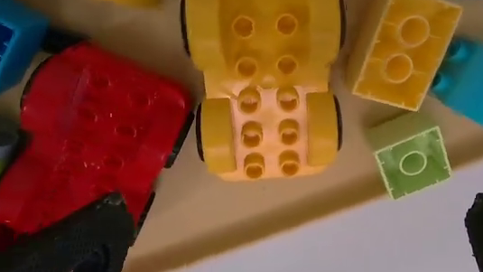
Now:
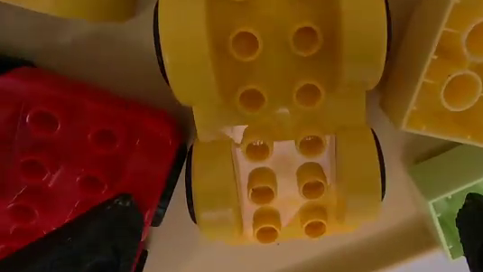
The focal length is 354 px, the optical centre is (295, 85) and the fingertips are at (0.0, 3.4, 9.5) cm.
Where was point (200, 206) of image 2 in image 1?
[207, 144]
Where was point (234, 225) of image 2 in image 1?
[230, 160]
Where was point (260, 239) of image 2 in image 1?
[249, 174]
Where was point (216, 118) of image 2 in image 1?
[220, 81]
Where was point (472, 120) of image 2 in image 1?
[406, 90]
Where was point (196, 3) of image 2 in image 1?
out of view
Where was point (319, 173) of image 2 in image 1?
[294, 126]
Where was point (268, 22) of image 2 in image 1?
[260, 12]
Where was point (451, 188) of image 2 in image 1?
[393, 142]
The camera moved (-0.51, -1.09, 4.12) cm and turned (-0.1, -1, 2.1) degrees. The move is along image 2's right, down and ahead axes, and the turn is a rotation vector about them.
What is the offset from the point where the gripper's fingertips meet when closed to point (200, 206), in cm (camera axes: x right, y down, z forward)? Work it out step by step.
In image 1: (207, 144)
Lens distortion: small
Corrected for the turn = (207, 144) rotated by (0.1, 1, -2.1) degrees = (216, 146)
Disparity in y = 146 - 206 = -60 px
Pixels from centre = 146 - 85 = 61 px
Depth = (focal length * move down - pixels from centre * move ahead) / disparity = (354 * (-1.09) - 61 * 4.12) / (-60) = (-385.86 - 251.32) / (-60) = -637.18 / (-60) = 10.6 cm
Right of the camera = (x - centre x) * depth / focal length = (200 - 295) * 10.6 / 354 = -2.8 cm
Down from the camera = (y - centre y) * depth / focal length = (206 - 85) * 10.6 / 354 = 3.6 cm
Offset = (right, down, depth) - fingertips = (-2.8, 3.6, 10.6) - (0.0, 3.4, 9.5) = (-2.8, 0.2, 1.1) cm
Between the fingers? maybe
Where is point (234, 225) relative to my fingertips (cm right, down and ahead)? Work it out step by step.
In image 1: (230, 160)
Lens distortion: small
Corrected for the turn = (230, 160) rotated by (0.1, 1, -2.1) degrees = (239, 161)
Disparity in y = 161 - 225 = -64 px
Pixels from centre = 161 - 85 = 76 px
Depth = (focal length * move down - pixels from centre * move ahead) / disparity = (354 * (-1.09) - 76 * 4.12) / (-64) = (-385.86 - 313.12) / (-64) = -698.98 / (-64) = 10.9 cm
Right of the camera = (x - centre x) * depth / focal length = (234 - 295) * 10.9 / 354 = -1.9 cm
Down from the camera = (y - centre y) * depth / focal length = (225 - 85) * 10.9 / 354 = 4.3 cm
Offset = (right, down, depth) - fingertips = (-1.9, 4.3, 10.9) - (0.0, 3.4, 9.5) = (-1.9, 0.9, 1.4) cm
Between the fingers? maybe
